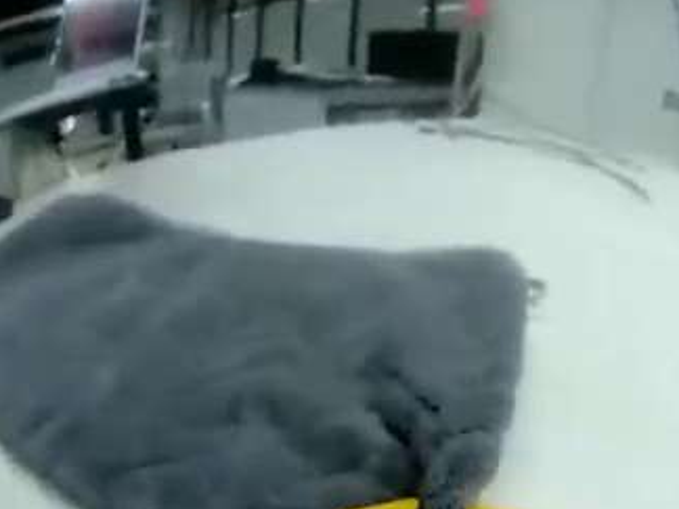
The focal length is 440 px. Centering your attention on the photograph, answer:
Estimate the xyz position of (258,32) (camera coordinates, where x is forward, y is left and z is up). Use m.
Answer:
(4.810, 1.063, 2.654)

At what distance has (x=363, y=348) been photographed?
6.11 inches

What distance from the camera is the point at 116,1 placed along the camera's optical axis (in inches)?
22.37

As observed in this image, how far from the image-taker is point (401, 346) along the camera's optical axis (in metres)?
0.15

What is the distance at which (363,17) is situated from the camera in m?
3.81

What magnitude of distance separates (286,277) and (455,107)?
114.89 inches

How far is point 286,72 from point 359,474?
3040 millimetres

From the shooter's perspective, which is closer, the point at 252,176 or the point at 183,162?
the point at 252,176

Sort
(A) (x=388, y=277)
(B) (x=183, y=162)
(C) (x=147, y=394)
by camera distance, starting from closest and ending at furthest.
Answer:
(C) (x=147, y=394)
(A) (x=388, y=277)
(B) (x=183, y=162)

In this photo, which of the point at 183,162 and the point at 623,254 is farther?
the point at 183,162

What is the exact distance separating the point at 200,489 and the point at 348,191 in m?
0.36

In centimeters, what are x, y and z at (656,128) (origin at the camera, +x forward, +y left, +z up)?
(195.1, -172.2, 76.7)

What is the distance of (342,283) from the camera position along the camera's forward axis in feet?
0.61

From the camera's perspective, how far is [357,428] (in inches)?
5.04

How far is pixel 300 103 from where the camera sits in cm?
228.5

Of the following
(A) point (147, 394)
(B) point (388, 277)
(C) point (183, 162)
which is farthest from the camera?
(C) point (183, 162)

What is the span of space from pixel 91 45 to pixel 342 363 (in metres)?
0.76

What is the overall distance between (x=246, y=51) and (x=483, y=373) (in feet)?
18.65

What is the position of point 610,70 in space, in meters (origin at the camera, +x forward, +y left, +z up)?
(2.076, -1.507, 1.134)

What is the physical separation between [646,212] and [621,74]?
2.27m

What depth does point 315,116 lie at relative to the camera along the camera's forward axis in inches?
88.68

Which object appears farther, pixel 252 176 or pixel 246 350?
pixel 252 176

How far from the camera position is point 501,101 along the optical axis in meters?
2.74
